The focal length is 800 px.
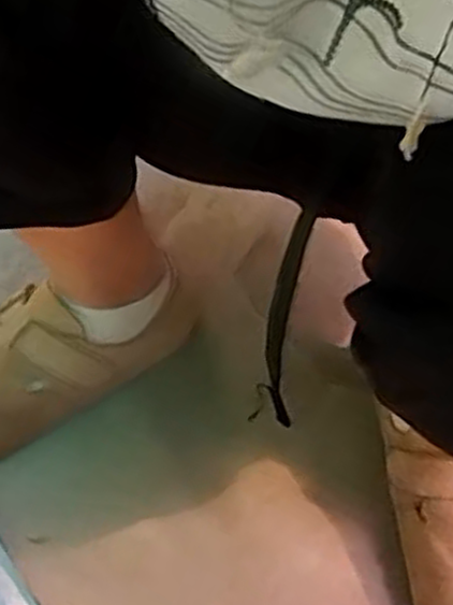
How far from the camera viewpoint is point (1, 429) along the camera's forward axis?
20.11 inches

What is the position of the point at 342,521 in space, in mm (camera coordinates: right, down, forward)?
(74, 144, 532)

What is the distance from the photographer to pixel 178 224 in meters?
0.731

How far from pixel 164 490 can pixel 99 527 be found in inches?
2.05

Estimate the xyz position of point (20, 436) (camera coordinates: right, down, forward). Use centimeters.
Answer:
(-14.0, 9.2, 52.5)

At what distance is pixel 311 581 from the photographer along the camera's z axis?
19.69 inches

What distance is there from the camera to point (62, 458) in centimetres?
54.0

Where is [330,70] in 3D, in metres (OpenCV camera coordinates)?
(0.025, -0.057, 0.210)

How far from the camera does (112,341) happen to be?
526mm

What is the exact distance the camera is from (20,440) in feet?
1.725

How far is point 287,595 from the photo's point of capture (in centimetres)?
49.1

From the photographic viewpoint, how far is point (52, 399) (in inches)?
20.71

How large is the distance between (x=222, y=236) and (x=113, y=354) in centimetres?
21.2

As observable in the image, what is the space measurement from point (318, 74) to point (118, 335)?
1.113 ft

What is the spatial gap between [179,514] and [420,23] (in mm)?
403

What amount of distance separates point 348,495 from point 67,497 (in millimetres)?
189

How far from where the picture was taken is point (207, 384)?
23.89 inches

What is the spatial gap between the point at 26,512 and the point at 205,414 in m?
0.150
